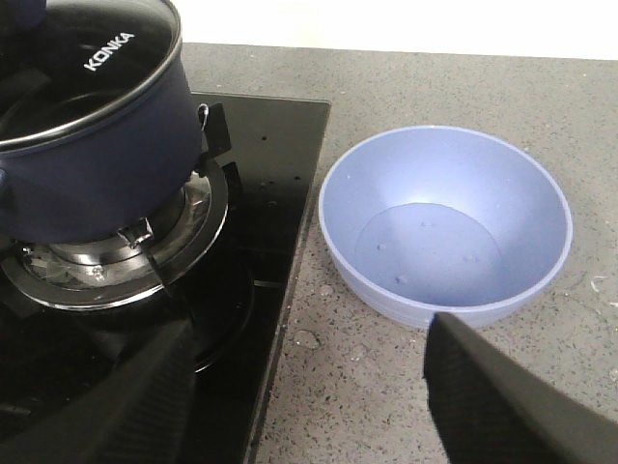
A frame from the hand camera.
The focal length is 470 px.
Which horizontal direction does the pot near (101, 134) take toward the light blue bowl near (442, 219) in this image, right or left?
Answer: Right.
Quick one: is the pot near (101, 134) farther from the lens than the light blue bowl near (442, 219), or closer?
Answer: Closer.
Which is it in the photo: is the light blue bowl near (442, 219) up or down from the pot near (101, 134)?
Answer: Down.
